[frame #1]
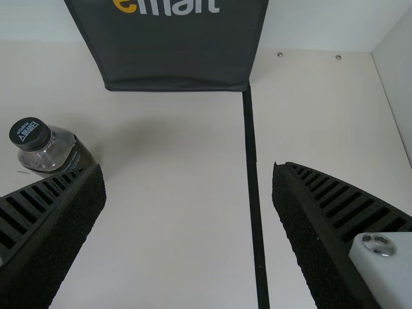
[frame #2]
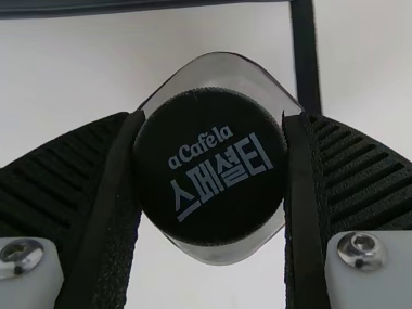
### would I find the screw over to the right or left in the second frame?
left

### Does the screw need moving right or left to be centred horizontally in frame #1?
left

